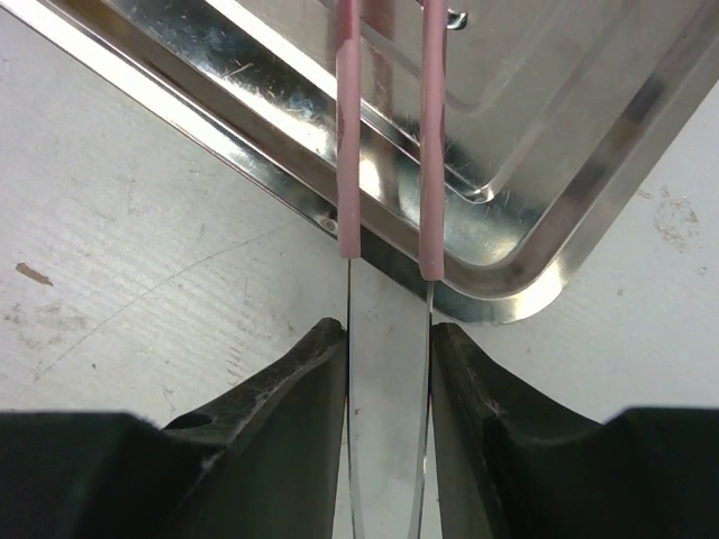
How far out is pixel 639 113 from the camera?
18.0 centimetres

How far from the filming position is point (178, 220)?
17.8 cm

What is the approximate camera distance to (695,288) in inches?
7.89

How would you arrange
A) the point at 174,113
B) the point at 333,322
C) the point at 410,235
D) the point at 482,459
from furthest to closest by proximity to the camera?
the point at 410,235 > the point at 174,113 > the point at 333,322 > the point at 482,459

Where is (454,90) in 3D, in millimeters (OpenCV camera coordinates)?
(35, -66, 177)

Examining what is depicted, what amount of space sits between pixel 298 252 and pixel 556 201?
10.3 cm

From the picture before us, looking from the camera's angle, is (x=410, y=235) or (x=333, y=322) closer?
(x=333, y=322)

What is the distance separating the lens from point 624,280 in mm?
197

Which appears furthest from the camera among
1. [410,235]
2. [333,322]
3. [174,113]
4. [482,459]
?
[410,235]

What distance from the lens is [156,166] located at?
0.174 metres

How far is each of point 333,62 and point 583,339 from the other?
0.149 meters

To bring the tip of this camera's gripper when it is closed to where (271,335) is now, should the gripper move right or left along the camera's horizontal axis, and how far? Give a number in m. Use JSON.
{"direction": "left", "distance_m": 0.042}

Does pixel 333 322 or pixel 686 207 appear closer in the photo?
pixel 333 322

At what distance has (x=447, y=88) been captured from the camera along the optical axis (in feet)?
0.580

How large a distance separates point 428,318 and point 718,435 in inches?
6.35

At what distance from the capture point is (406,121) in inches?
6.99

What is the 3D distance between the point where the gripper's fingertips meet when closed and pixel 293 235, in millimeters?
56

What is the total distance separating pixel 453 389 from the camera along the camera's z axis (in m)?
0.089

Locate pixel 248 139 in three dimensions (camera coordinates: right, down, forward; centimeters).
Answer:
(-3.7, -4.4, 16.8)

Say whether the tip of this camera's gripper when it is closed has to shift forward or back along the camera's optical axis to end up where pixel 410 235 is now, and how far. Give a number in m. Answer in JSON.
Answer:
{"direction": "forward", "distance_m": 0.032}

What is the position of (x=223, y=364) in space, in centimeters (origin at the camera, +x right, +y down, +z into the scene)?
(-5.1, 3.6, 18.9)

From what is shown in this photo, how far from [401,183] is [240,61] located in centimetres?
7.0

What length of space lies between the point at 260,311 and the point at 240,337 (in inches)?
0.48

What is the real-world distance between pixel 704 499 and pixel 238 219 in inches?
6.60

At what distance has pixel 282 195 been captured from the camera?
169mm

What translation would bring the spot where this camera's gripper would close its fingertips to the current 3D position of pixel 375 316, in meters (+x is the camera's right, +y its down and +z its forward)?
(-0.002, 0.000, 0.041)
